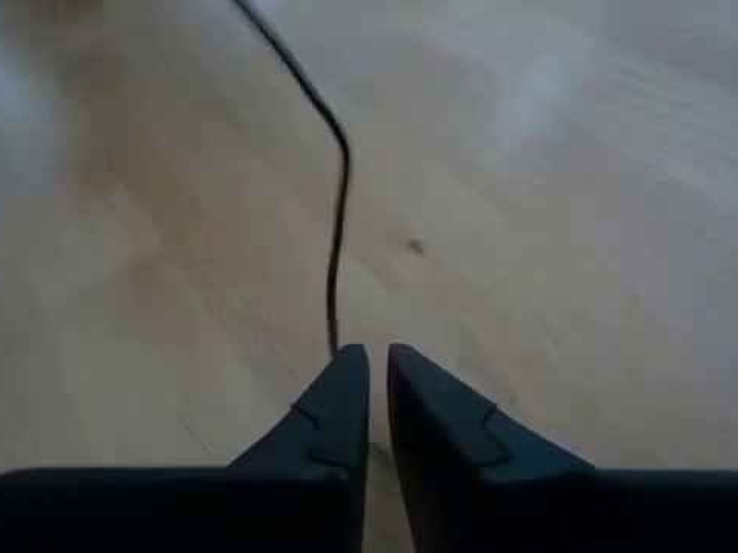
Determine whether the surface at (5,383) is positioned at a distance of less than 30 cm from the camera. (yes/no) yes
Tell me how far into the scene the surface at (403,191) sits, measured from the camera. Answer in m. 0.16 m
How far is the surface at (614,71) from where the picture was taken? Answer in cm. 18 cm
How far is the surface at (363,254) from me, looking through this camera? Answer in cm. 15 cm
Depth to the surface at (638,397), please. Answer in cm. 12 cm
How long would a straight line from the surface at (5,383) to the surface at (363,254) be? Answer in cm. 11 cm
